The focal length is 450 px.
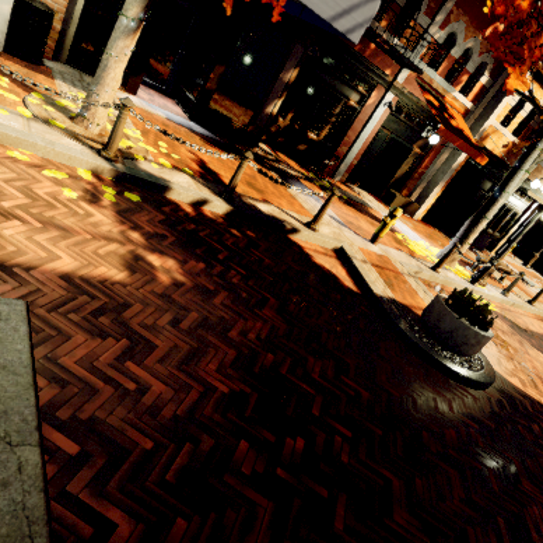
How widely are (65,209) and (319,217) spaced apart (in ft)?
16.1

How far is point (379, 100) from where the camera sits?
47.8 feet

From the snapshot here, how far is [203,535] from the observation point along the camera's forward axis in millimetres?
2503

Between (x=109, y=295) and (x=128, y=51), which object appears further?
(x=128, y=51)

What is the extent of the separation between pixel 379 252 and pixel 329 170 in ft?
20.0

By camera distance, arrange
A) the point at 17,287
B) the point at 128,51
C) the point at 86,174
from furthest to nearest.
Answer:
the point at 128,51, the point at 86,174, the point at 17,287

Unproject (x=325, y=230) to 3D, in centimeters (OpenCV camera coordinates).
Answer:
(106, -80, 919)

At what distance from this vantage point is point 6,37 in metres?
8.31

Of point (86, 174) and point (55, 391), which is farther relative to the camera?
point (86, 174)

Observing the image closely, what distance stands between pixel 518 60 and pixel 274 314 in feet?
36.8

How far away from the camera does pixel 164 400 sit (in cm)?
321

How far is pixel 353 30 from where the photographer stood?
732cm

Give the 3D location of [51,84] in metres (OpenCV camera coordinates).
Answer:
(-3.77, -3.15, 7.64)

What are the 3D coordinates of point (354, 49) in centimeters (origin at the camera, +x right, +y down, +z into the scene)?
(226, -610, 1296)

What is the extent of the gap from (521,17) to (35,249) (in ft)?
34.7

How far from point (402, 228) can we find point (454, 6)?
21.3 ft

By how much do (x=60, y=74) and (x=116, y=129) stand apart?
11.7 ft

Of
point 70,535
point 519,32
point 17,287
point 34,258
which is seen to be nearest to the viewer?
point 70,535

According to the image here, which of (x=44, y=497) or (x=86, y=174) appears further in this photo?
(x=86, y=174)

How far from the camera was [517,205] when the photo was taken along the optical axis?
68.8 feet

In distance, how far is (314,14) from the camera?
8.51 meters

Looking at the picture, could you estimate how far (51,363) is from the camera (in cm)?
295

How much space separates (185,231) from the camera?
5.90 metres
